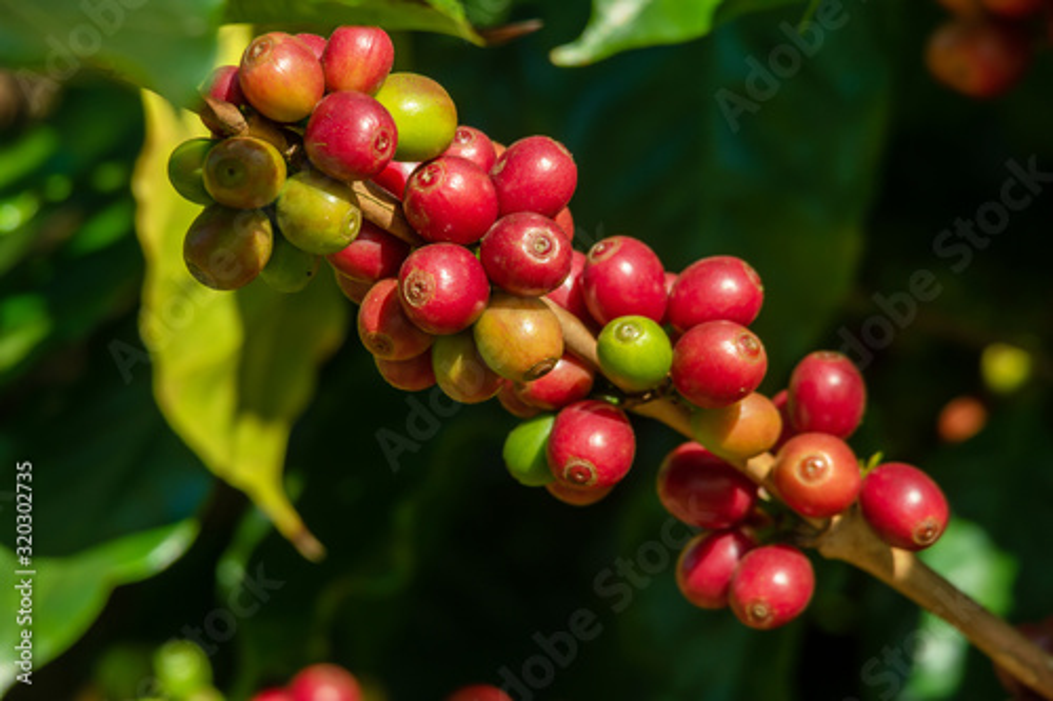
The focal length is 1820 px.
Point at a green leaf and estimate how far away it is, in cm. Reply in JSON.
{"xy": [226, 342], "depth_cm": 31.9}
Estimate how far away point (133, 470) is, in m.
0.348
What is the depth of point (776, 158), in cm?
32.2
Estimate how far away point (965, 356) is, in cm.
40.3
